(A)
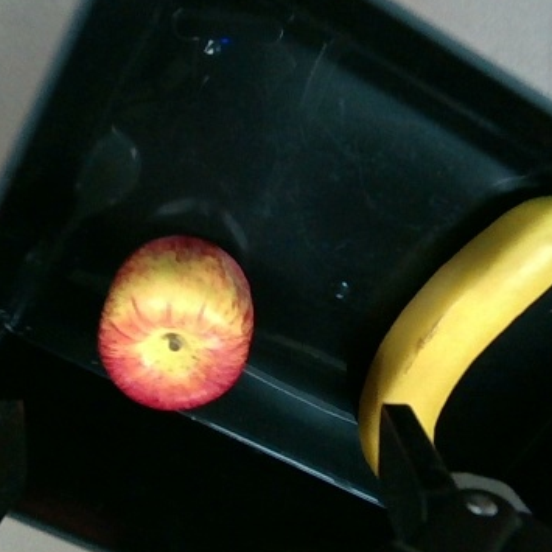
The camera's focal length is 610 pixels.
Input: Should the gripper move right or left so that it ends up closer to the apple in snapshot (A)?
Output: left
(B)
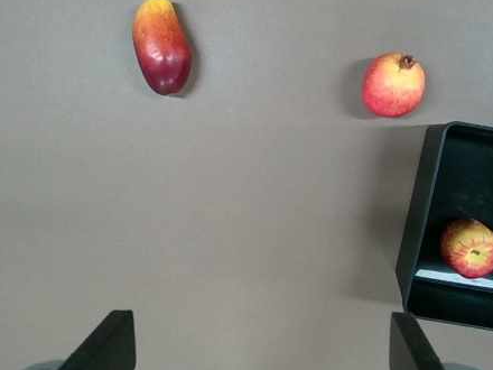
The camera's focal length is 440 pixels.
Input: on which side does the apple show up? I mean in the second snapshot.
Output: right
